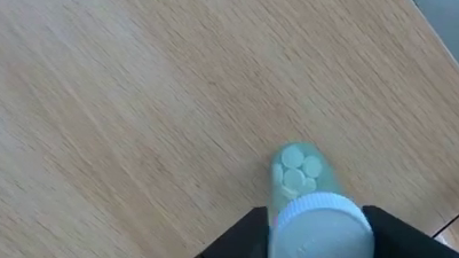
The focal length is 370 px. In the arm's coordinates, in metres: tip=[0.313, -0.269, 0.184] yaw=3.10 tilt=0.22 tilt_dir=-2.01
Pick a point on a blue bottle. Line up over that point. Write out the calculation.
Blue bottle: pixel (321, 251)
Spot straight below the gripper: (321, 220)
Error right in the picture ≈ -0.004 m
Error up in the picture ≈ -0.001 m
Picture right, in the arm's axes = (cos(yaw), sin(yaw)) = (cos(3.10), sin(3.10)) = (-0.999, 0.042)
Picture up, in the arm's axes = (-sin(yaw), cos(yaw)) = (-0.042, -0.999)
Move = error right × picture right + error up × picture up = -0.004 × (-0.999, 0.042) + (-0.001) × (-0.042, -0.999) = (0.004, 0.001) m
New position = tip + move = (0.313, -0.269) + (0.004, 0.001) = (0.317, -0.268) m
Length of the move = √(0.004² + 0.001²) = 0.004 m
Lined up to begin with (within 0.02 m)? 0.004 < 0.02, so yes
